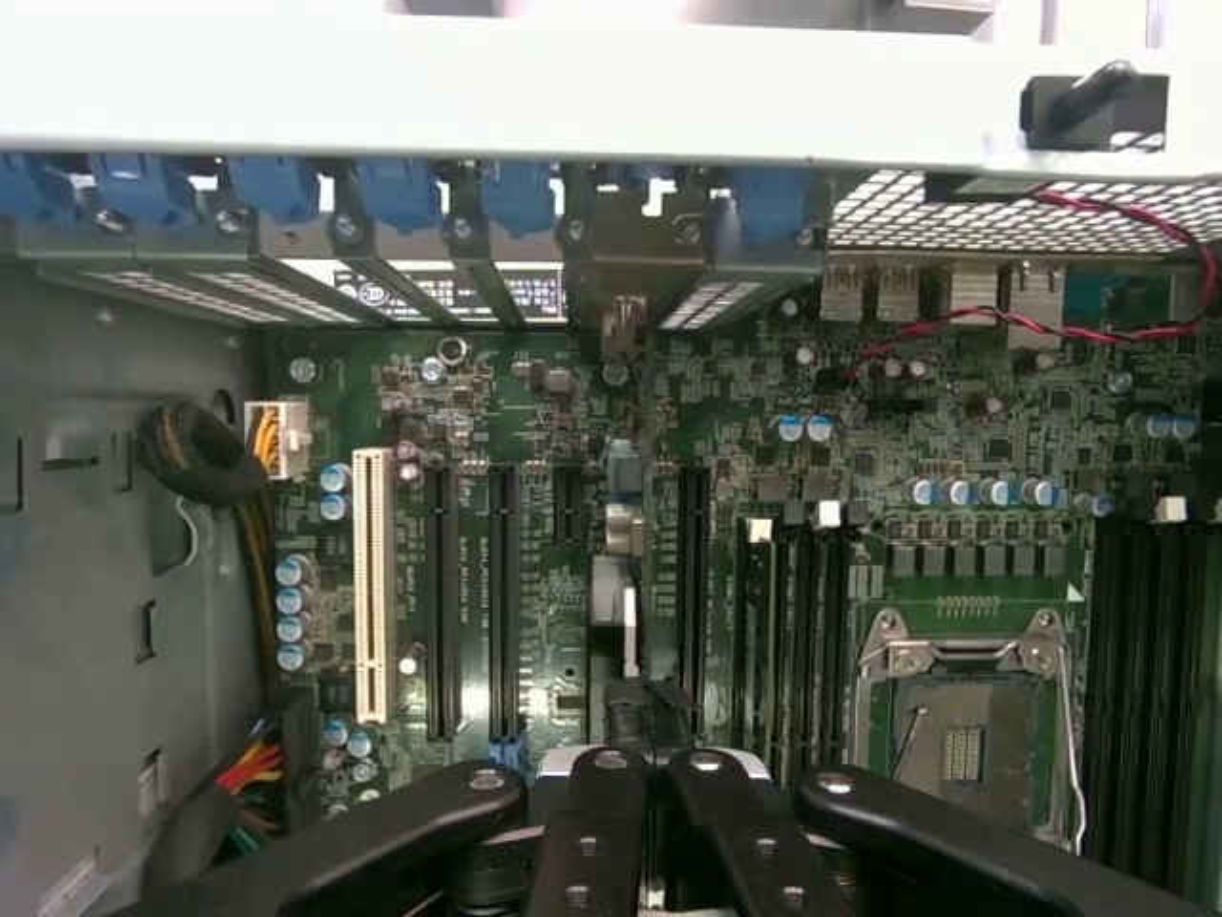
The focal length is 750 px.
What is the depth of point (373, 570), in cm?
23.2
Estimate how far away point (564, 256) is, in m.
0.134
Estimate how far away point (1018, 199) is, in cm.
11.7
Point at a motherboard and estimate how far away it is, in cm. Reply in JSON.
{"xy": [816, 535], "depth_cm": 24.5}
